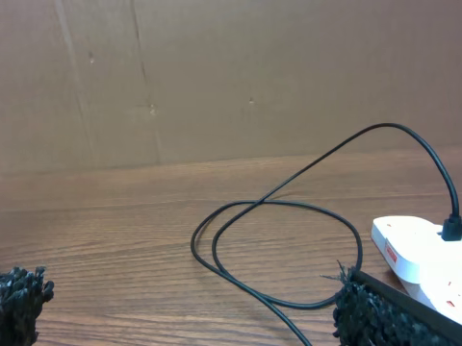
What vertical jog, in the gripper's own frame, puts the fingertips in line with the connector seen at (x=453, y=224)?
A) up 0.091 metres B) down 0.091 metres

B) down 0.091 metres

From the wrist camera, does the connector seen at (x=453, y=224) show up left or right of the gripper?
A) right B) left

A) right

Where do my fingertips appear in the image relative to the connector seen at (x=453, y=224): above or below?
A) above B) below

B) below

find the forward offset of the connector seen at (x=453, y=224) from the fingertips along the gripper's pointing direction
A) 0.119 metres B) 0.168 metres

B) 0.168 metres

